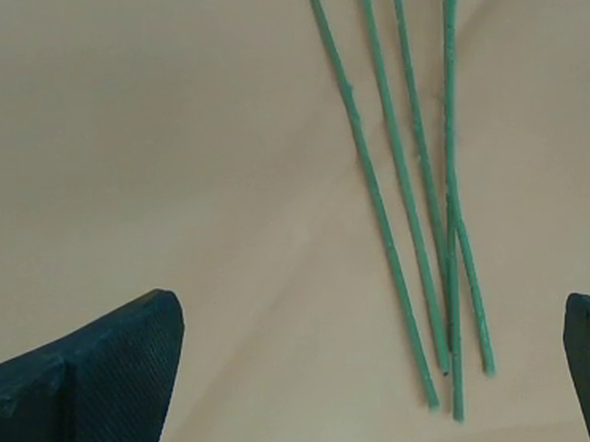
Question: how far away is the surface at (462, 106) from the camera in this shot
Answer: Roughly 37.4 cm

Question: farther from camera: the surface at (555, 137) than the surface at (15, 390)? Answer yes or no.
Answer: Yes

Question: what's the real distance the surface at (15, 390) to the surface at (292, 29)
Answer: Roughly 29.6 cm

